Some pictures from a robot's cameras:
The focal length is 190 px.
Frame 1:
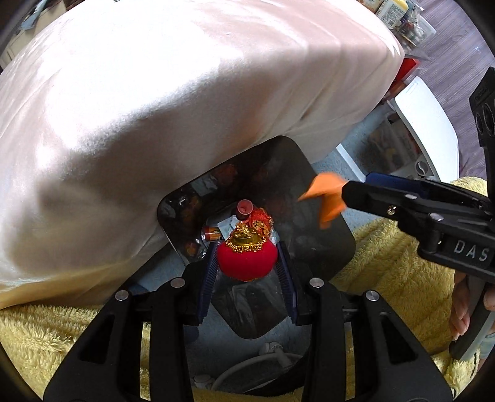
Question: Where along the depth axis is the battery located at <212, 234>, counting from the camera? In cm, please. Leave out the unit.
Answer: 19.4

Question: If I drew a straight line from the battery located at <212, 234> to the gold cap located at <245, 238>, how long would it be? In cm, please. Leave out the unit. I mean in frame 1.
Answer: 9.7

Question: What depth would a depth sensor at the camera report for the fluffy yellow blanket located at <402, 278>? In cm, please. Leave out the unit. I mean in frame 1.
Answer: 16.6

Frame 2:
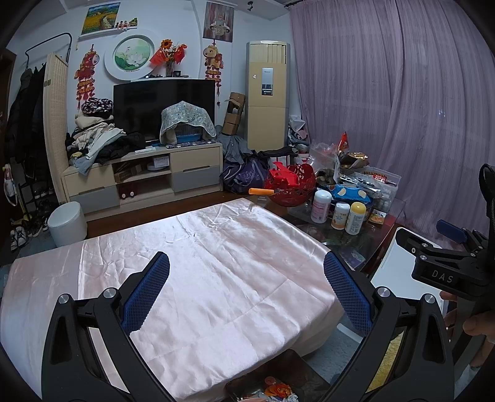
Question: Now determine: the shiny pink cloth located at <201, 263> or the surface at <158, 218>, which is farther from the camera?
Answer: surface at <158, 218>

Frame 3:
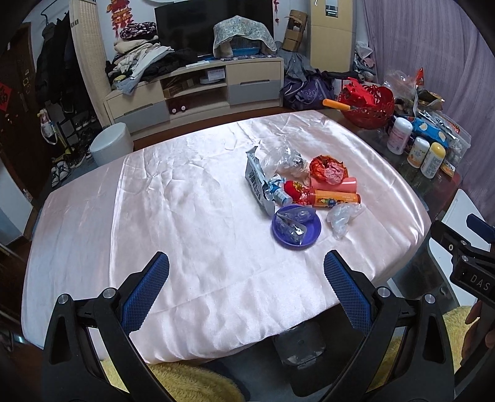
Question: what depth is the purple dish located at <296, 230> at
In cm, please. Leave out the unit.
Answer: 26.3

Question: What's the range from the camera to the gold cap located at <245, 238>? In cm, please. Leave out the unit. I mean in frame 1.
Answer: 10.5

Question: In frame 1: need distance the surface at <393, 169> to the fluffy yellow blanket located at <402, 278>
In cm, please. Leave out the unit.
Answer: 49.3

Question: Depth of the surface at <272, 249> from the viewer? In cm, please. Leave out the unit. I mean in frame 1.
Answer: 10.6

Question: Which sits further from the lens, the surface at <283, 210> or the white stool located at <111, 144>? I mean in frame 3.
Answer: white stool located at <111, 144>

